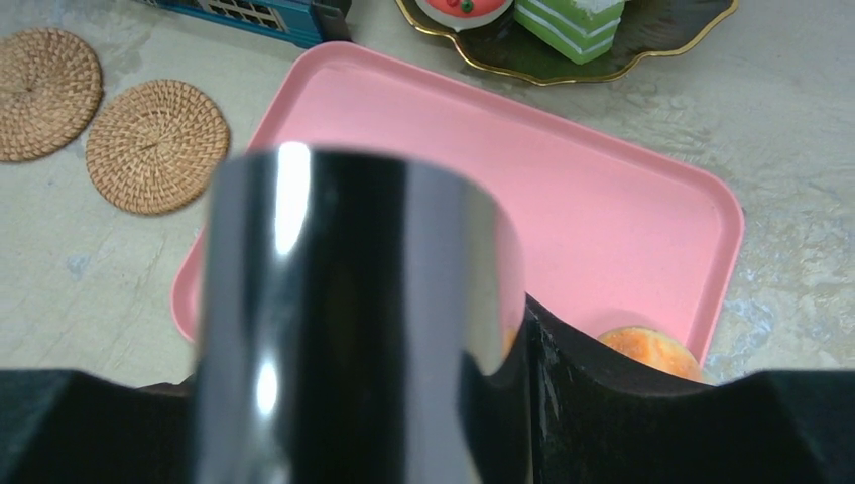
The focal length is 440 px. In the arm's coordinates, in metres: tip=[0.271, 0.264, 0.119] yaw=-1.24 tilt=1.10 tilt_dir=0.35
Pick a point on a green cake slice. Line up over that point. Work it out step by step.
Green cake slice: pixel (574, 24)
Where the gripper would land: (442, 314)
Offset right in the picture ≈ 0.081 m
Offset up in the picture ≈ 0.167 m
Picture right, in the arm's axes = (cos(yaw), sin(yaw)) = (cos(-1.24), sin(-1.24)) = (0.325, -0.946)
Picture up, in the arm's axes = (-sin(yaw), cos(yaw)) = (0.946, 0.325)
Move = offset right × picture right + offset up × picture up = 0.081 × (0.325, -0.946) + 0.167 × (0.946, 0.325) = (0.184, -0.022) m
New position = tip + move = (0.271, 0.264) + (0.184, -0.022) = (0.455, 0.242) m
Length of the move = √(0.184² + (-0.022)²) = 0.185 m
Lined up before the move (within 0.02 m)? 0.185 ≥ 0.02, so no
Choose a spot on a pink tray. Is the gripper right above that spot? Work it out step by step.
Pink tray: pixel (627, 219)
Where the gripper would land: (442, 314)
Offset right in the picture ≈ 0.115 m
Offset up in the picture ≈ 0.058 m
Picture right, in the arm's axes = (cos(yaw), sin(yaw)) = (cos(-1.24), sin(-1.24)) = (0.325, -0.946)
Picture up, in the arm's axes = (-sin(yaw), cos(yaw)) = (0.946, 0.325)
Move = offset right × picture right + offset up × picture up = 0.115 × (0.325, -0.946) + 0.058 × (0.946, 0.325) = (0.092, -0.090) m
New position = tip + move = (0.271, 0.264) + (0.092, -0.090) = (0.363, 0.174) m
Length of the move = √(0.092² + (-0.090)²) = 0.129 m
Lined up (within 0.02 m)? 0.129 ≥ 0.02, so no
